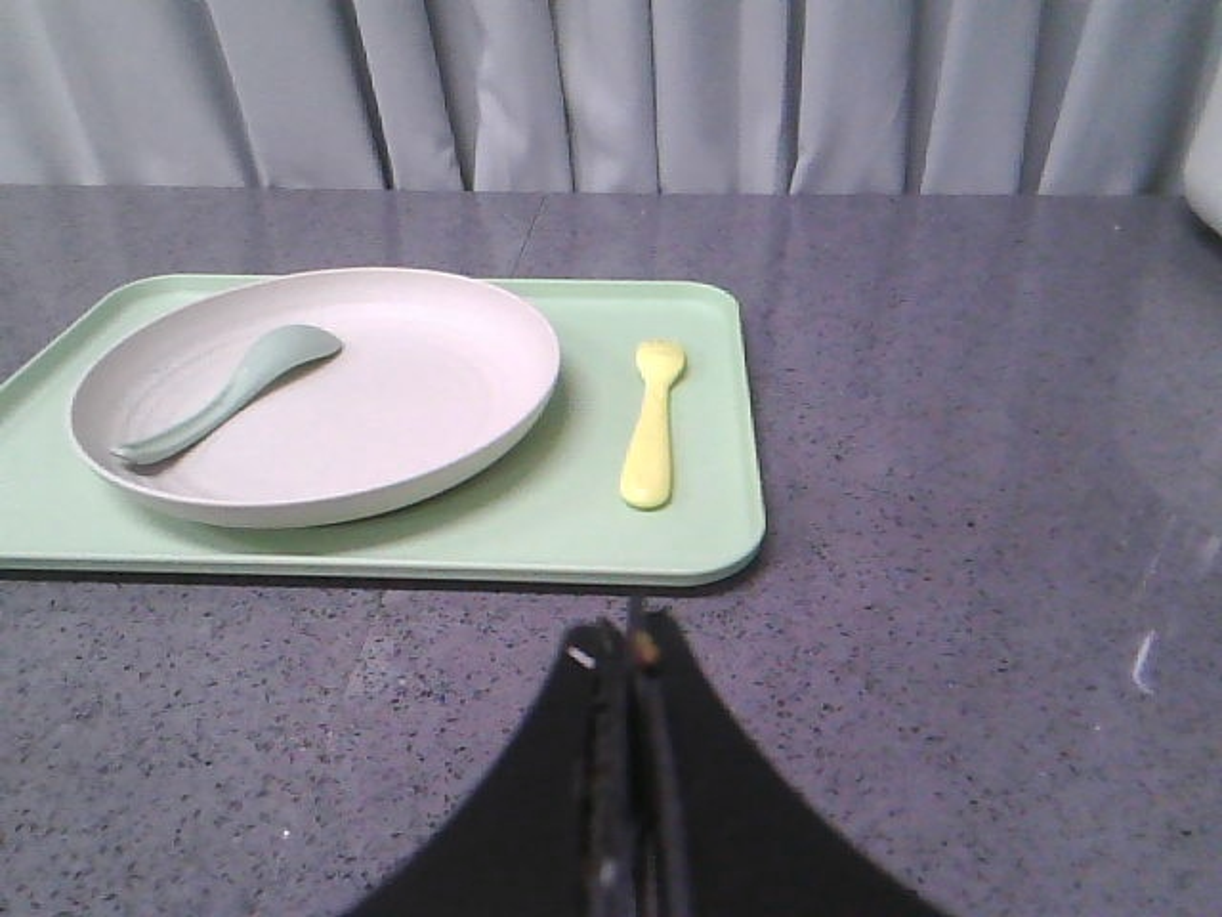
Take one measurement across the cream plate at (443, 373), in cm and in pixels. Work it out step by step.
Physical size ≈ 21.7 cm
Edge pixels: (74, 438), (558, 358)
Apparent size = √((558 − 74)² + (438 − 358)²) = 491 px
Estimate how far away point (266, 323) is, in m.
0.526
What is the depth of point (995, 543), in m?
0.385
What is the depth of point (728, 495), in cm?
41.0
